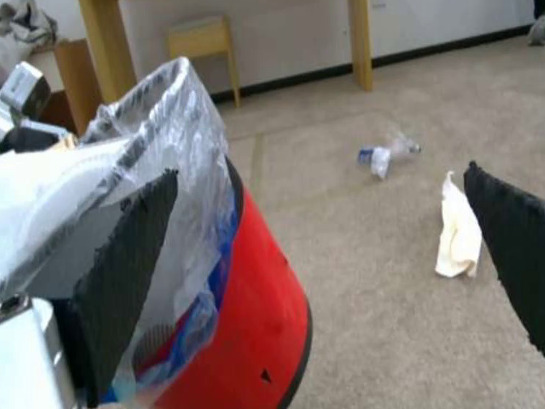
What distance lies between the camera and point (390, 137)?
129.7cm

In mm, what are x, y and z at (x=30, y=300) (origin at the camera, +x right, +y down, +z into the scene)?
(-46, 14, 72)

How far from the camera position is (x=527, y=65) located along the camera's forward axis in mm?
1667

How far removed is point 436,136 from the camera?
1.21 meters

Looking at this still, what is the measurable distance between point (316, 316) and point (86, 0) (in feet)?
5.82

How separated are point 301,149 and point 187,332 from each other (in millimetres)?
1141

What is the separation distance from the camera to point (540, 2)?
190.6cm

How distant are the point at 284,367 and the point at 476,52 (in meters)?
2.24

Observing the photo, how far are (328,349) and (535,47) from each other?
2.05m

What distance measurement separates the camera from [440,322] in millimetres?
609

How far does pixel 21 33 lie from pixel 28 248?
1959mm

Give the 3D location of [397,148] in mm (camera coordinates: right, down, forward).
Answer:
(401, -136, 1111)

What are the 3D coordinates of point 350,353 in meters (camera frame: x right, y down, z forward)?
(0.132, 0.189, 0.604)

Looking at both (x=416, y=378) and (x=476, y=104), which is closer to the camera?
(x=416, y=378)

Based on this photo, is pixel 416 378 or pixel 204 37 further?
pixel 204 37

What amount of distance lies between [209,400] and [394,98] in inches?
61.33

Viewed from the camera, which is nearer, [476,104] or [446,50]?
[476,104]

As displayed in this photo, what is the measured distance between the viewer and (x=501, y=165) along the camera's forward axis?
968mm

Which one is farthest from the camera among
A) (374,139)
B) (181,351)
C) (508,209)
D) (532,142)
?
(374,139)

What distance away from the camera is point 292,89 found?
7.379ft

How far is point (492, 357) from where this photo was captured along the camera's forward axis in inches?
21.00

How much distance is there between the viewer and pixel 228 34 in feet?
6.75

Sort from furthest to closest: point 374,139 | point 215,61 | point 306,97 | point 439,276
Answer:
point 215,61 > point 306,97 > point 374,139 > point 439,276
